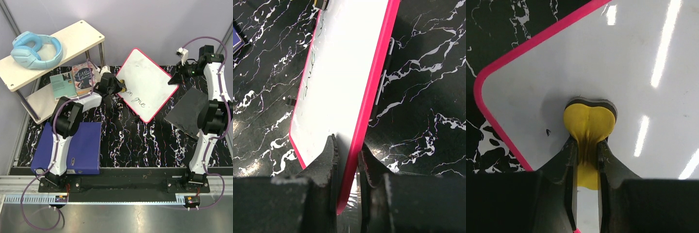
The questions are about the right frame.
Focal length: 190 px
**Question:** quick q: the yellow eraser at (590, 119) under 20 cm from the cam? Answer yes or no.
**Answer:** yes

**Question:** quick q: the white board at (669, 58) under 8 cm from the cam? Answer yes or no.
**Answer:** no

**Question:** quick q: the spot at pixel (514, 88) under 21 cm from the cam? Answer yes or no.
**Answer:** yes

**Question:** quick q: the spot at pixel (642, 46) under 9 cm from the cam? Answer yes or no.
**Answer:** no

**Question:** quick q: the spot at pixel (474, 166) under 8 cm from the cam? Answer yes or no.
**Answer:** no

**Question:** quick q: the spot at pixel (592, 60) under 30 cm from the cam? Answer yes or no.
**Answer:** yes

